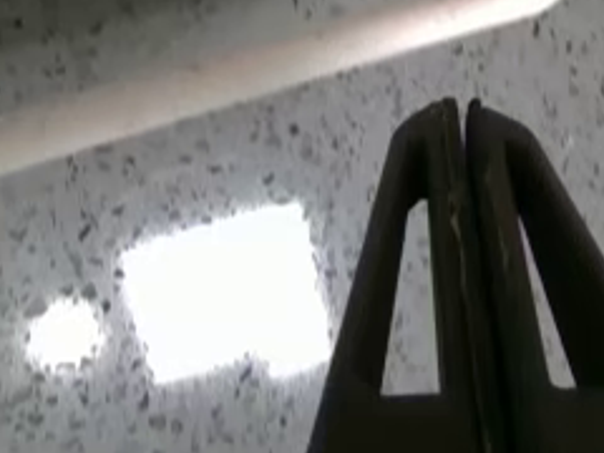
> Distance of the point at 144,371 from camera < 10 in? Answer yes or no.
yes
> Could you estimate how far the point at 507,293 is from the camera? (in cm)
8.8
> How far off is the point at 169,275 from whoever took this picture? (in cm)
20.9
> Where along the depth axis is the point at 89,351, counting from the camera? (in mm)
209
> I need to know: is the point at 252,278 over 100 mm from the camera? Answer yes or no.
yes
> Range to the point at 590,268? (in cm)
9.2
